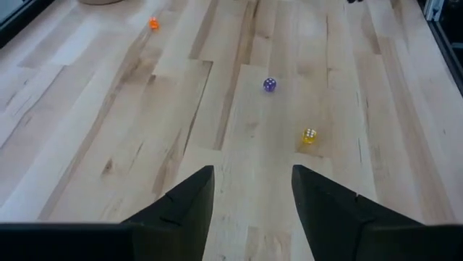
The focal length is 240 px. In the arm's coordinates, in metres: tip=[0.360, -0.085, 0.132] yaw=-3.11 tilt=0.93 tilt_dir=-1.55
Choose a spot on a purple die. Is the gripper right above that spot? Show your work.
Purple die: pixel (270, 83)
Spot straight below the gripper: (243, 232)
Offset right in the picture ≈ 0.043 m
Offset up in the picture ≈ 0.194 m
Picture right, in the arm's axes = (cos(yaw), sin(yaw)) = (cos(-3.11), sin(-3.11)) = (-1.000, -0.032)
Picture up, in the arm's axes = (-sin(yaw), cos(yaw)) = (0.032, -1.000)
Move = offset right * picture right + offset up * picture up = 0.043 * (-1.000, -0.032) + 0.194 * (0.032, -1.000) = (-0.037, -0.195) m
Goal = tip + move = (0.360, -0.085) + (-0.037, -0.195) = (0.323, -0.280) m
Length of the move = sqrt((-0.037)^2 + (-0.195)^2) = 0.198 m
Lined up (within 0.02 m)? 0.198 >= 0.02, so no
